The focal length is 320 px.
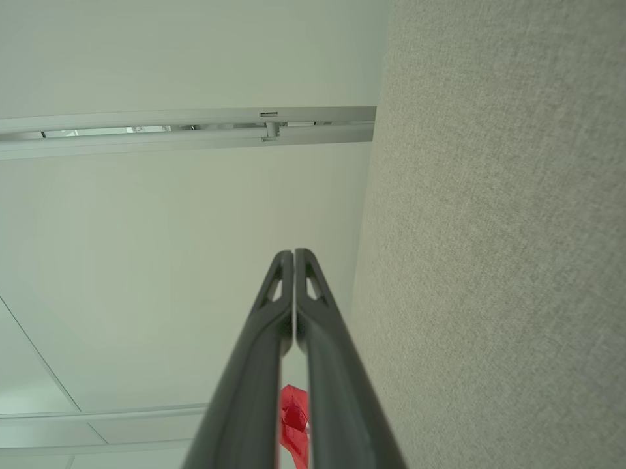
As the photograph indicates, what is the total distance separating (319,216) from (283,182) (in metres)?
0.130

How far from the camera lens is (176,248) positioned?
784 mm

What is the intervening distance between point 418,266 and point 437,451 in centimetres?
14.7

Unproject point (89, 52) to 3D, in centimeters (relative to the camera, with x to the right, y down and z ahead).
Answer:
(-40.9, -33.5, 54.2)

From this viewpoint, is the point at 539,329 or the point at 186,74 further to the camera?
the point at 186,74

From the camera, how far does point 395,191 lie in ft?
1.094

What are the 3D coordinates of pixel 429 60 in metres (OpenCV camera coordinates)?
(0.091, -0.137, 0.259)

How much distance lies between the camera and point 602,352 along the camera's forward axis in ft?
0.452

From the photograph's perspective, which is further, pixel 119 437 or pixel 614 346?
pixel 119 437

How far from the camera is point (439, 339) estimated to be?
25.3cm

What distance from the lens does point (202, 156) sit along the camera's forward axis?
0.678 meters

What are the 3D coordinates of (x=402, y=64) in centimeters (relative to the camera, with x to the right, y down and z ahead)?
(8.6, -16.5, 31.8)

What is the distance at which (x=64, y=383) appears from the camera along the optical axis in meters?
0.979

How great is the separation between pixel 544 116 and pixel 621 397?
4.84 inches

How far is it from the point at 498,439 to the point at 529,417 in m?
0.035

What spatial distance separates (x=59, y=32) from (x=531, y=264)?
759 millimetres

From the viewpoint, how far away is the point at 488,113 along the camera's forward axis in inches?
7.62

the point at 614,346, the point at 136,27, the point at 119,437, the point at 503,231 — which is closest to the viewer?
the point at 614,346

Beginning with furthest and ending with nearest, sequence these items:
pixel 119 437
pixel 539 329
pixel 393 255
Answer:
pixel 119 437, pixel 393 255, pixel 539 329

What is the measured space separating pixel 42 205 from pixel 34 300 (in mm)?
312

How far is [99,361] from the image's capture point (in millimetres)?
945

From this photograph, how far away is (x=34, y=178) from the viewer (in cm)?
63.2

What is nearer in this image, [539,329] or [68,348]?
[539,329]
